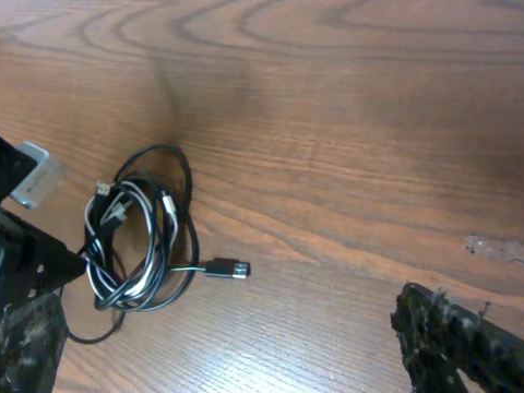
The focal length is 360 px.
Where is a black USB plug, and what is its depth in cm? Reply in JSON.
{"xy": [222, 268], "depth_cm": 32.9}
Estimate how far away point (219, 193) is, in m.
0.357
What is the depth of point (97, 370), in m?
0.363
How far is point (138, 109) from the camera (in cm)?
44.0
